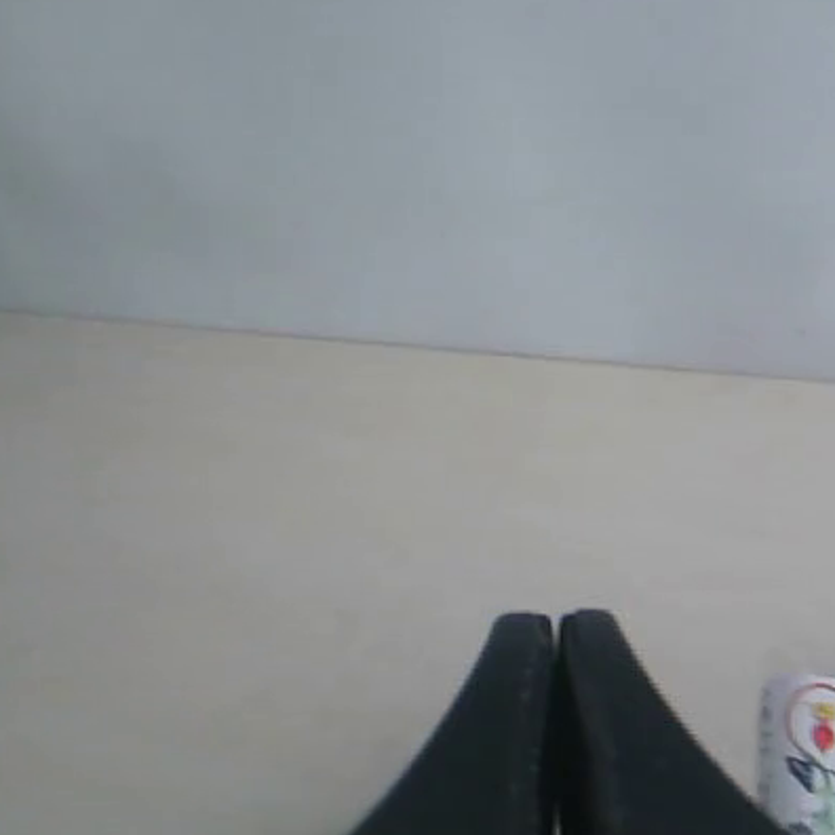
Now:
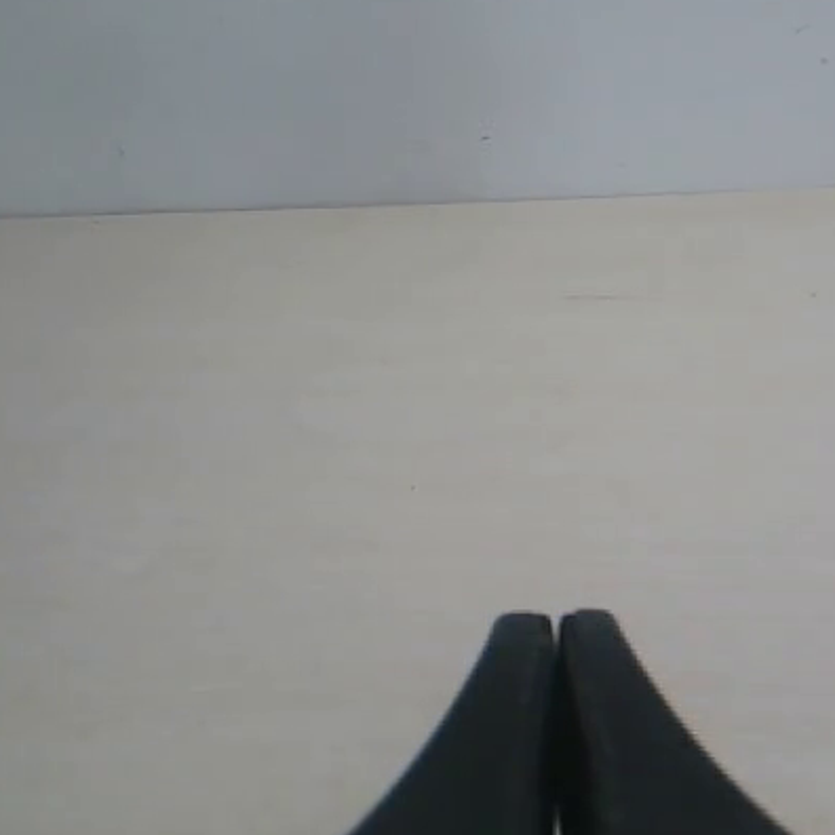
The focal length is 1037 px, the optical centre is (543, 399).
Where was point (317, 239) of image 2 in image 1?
[656, 414]
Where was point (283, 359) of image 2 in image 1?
[636, 563]
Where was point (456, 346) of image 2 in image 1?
[778, 573]
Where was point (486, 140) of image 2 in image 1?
[811, 342]
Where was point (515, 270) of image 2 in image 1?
[830, 483]
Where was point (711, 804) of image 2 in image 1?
on the gripper
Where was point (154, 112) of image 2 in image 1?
[531, 298]
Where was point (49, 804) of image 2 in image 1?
out of view
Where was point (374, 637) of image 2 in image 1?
out of view
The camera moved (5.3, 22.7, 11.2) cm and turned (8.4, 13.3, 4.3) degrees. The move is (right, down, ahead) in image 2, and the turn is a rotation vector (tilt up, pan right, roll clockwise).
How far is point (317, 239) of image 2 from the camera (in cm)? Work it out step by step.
In image 1: (656, 414)
Lens distortion: small
With the camera's turn undone = (656, 414) rotated by (-8.4, -13.3, -4.3) degrees = (421, 569)
Shift in y = 569 - 239 = 330 px
Pixels from centre = 569 - 399 = 170 px
Depth = (focal length · move down - pixels from centre · move ahead) / shift = (1037 · 22.7 - 170 · 11.2) / 330 = (23539.9 - 1904) / 330 = 21635.9 / 330 = 65.6 cm
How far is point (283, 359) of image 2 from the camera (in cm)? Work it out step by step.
In image 1: (636, 563)
Lens distortion: small
With the camera's turn undone = (636, 563) rotated by (-8.4, -13.3, -4.3) degrees = (411, 727)
Shift in y = 727 - 359 = 368 px
Pixels from centre = 727 - 399 = 328 px
Depth = (focal length · move down - pixels from centre · move ahead) / shift = (1037 · 22.7 - 328 · 11.2) / 368 = (23539.9 - 3673.6) / 368 = 19866.3 / 368 = 54.0 cm
